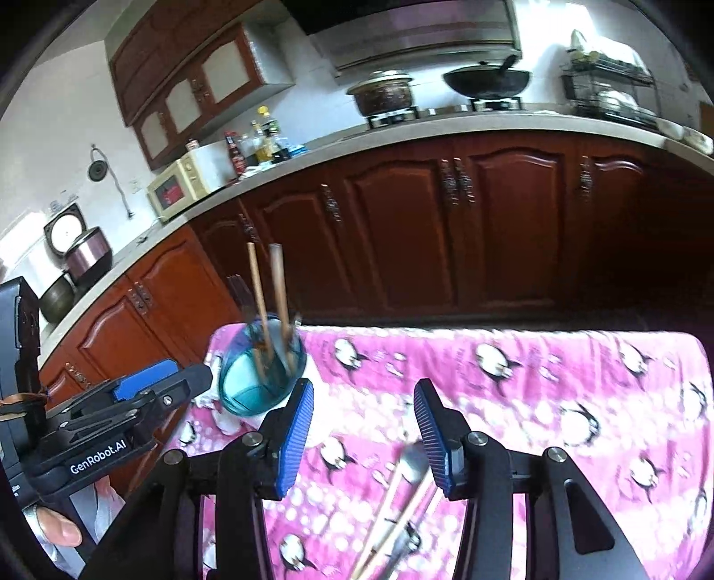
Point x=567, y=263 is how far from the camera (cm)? ~73.6 centimetres
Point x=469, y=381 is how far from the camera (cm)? ~29.6 centimetres
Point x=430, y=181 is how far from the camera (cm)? ~73.7 centimetres
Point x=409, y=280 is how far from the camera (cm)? ~101.7 centimetres
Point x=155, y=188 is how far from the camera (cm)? ~119.6 centimetres
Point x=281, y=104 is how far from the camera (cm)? ~111.2 centimetres
